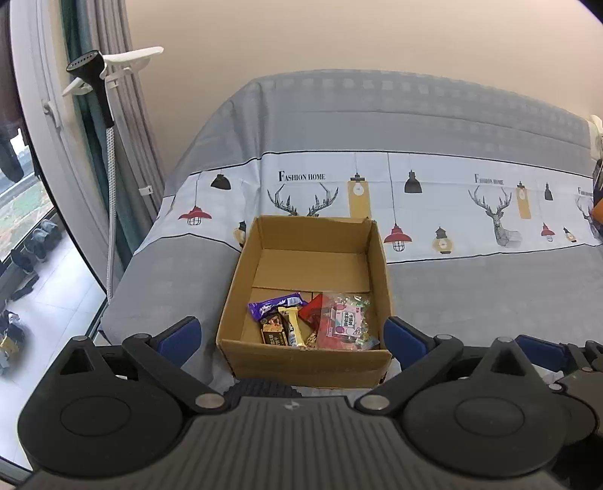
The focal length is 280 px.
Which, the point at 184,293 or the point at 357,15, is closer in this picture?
the point at 184,293

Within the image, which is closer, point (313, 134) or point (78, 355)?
point (78, 355)

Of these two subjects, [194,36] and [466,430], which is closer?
[466,430]

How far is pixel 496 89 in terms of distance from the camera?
2.138 feet

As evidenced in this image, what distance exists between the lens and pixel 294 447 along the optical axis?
45 millimetres

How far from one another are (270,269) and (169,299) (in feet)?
0.888

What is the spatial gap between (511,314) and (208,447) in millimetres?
733

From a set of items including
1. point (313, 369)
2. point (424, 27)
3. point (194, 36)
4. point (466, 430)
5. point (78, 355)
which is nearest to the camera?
point (466, 430)

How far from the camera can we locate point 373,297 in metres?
0.581

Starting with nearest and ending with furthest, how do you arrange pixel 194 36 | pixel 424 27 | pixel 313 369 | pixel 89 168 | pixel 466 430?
pixel 466 430 < pixel 313 369 < pixel 424 27 < pixel 194 36 < pixel 89 168

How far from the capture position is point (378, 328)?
510 millimetres

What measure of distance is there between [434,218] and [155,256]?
0.719 metres

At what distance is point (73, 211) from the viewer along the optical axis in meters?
0.840

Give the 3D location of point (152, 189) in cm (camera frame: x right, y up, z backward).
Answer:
(-51.4, 22.8, -90.5)

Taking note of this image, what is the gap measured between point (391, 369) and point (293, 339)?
7.90 inches

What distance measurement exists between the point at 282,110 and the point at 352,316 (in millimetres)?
604

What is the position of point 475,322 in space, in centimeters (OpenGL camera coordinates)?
(40.9, -15.8, -52.6)

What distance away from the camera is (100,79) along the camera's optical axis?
53.8 cm

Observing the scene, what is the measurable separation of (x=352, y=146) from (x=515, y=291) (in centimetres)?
61.0

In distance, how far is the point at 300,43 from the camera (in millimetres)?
751

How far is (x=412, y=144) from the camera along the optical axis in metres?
0.736

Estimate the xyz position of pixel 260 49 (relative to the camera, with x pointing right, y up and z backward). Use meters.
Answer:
(-0.114, 0.696, -0.776)

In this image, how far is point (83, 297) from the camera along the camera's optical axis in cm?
132.6
